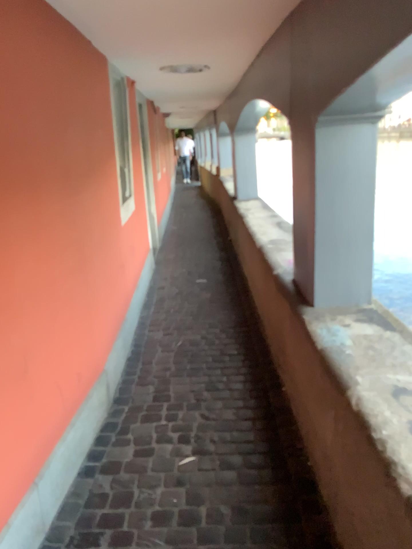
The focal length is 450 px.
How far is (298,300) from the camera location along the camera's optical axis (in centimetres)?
216

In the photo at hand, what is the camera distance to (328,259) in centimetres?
212

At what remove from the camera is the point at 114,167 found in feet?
9.92

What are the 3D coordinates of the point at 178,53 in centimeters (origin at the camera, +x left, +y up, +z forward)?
(17, 138, 287)

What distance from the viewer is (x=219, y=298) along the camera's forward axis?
4117 mm

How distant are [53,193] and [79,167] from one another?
0.38 metres

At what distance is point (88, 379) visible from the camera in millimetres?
2199

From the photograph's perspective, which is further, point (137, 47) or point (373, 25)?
point (137, 47)

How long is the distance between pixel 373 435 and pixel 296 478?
779mm

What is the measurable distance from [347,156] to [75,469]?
5.95 ft

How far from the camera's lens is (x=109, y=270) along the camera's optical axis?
9.04 ft

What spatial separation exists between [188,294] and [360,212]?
2.50 metres

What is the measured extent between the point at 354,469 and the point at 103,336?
1580mm

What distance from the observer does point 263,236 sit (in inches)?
157

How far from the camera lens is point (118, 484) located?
190 centimetres

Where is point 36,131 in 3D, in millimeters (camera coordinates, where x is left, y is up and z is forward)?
(637, 520, 1690)

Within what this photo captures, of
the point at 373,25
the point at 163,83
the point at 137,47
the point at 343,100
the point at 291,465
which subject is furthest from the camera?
the point at 163,83

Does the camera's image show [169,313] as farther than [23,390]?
Yes

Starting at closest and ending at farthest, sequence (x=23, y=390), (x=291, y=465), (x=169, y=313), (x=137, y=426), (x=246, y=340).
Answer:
1. (x=23, y=390)
2. (x=291, y=465)
3. (x=137, y=426)
4. (x=246, y=340)
5. (x=169, y=313)

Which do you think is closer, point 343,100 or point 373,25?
point 373,25

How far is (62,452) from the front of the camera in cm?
184

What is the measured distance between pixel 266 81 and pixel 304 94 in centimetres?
111

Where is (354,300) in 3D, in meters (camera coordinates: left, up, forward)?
(-0.70, -0.15, 2.09)
